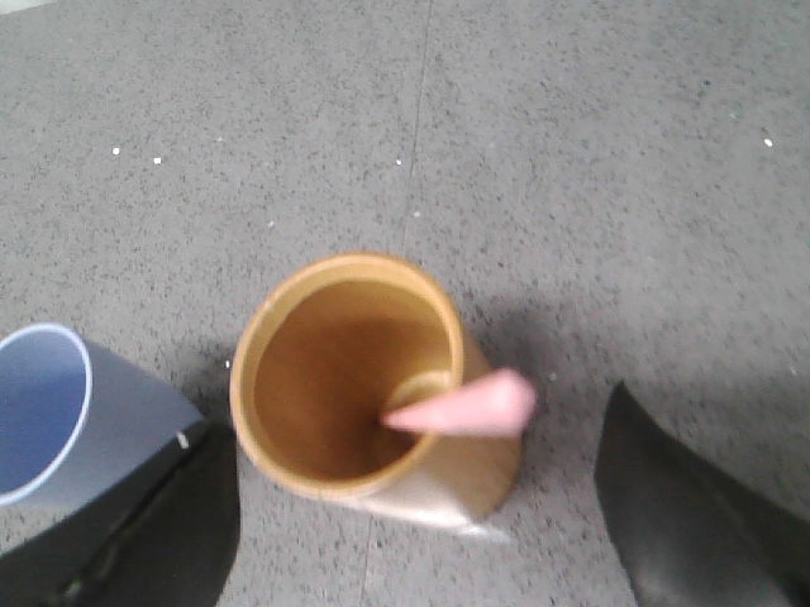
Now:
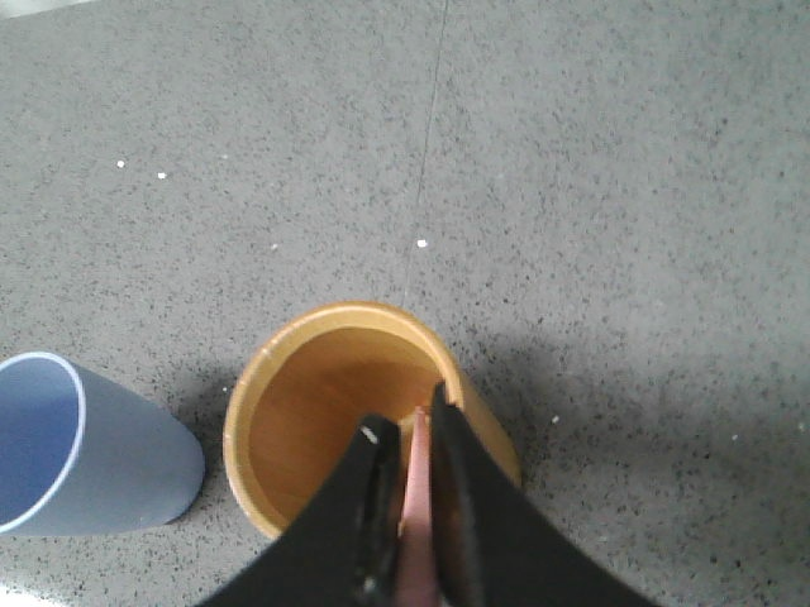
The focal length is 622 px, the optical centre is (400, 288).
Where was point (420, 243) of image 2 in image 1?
[415, 213]
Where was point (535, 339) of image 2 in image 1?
[531, 300]
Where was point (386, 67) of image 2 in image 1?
[376, 46]
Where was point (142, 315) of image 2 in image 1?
[143, 296]
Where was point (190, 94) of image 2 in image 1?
[182, 80]
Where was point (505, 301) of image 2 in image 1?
[500, 265]
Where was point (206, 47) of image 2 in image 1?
[197, 34]
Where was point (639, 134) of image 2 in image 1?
[626, 99]
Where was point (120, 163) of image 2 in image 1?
[116, 150]
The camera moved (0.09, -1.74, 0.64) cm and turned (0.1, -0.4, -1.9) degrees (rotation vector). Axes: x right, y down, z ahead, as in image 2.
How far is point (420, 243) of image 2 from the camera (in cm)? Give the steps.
Same point in image 1: (415, 213)
Lens distortion: small
With the camera's turn undone = (415, 213) rotated by (-0.1, 0.4, 1.9) degrees = (422, 215)
Parallax in y = 215 − 243 = -28 px
Pixels from centre = 215 − 288 = -73 px
Depth = (focal length × move down − pixels from centre × move ahead) ÷ parallax = (622 × (-1.74) − (-73) × 0.64) ÷ (-28) = (-1082.28 − (-46.72)) ÷ (-28) = -1035.56 ÷ (-28) = 37.0 cm
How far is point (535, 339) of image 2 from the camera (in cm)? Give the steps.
Same point in image 1: (531, 300)
Lens distortion: small
With the camera's turn undone = (531, 300) rotated by (-0.1, 0.4, 1.9) degrees = (535, 306)
Parallax in y = 306 − 339 = -33 px
Pixels from centre = 306 − 288 = 18 px
Depth = (focal length × move down − pixels from centre × move ahead) ÷ parallax = (622 × (-1.74) − 18 × 0.64) ÷ (-33) = (-1082.28 − 11.52) ÷ (-33) = -1093.8 ÷ (-33) = 33.1 cm
